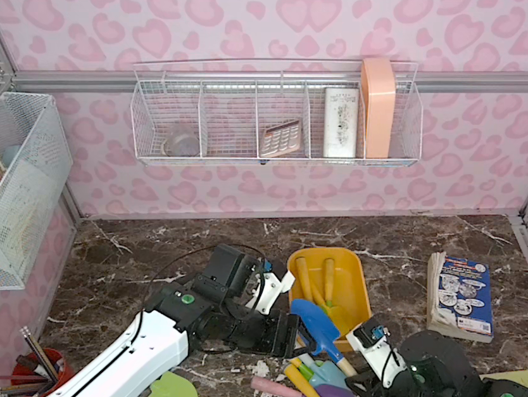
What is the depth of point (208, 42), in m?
0.94
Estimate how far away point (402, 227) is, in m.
1.22
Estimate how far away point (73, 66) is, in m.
0.97
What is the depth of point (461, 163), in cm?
116.5
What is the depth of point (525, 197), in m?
1.25
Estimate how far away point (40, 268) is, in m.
1.13
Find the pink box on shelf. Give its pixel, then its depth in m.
(378, 89), 0.828 m
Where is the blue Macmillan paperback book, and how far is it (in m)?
(459, 292), 1.042 m
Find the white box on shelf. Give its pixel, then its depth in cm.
(341, 104), 93.7 cm
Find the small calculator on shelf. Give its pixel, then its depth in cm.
(285, 137), 95.5 cm
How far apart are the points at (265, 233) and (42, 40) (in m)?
0.62
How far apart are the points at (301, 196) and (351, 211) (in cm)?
14.1
